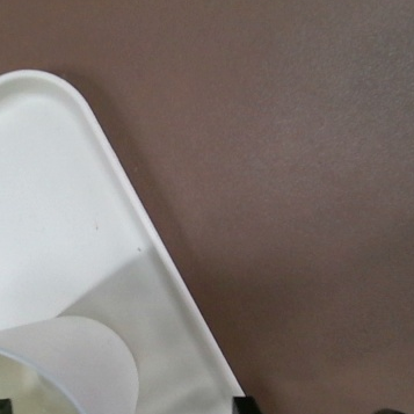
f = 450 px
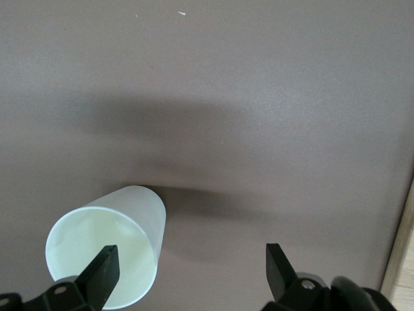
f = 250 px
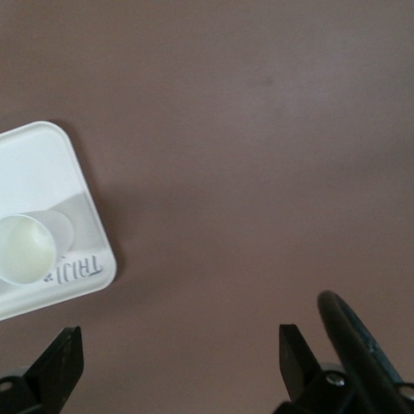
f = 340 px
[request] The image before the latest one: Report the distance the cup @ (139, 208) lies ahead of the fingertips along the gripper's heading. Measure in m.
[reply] Close to 0.024 m.
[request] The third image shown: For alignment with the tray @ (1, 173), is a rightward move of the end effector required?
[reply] nope
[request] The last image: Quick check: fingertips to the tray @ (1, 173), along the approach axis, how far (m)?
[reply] 0.260 m ahead.
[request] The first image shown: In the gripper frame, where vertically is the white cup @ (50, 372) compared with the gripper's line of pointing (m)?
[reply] Go 0.027 m up.
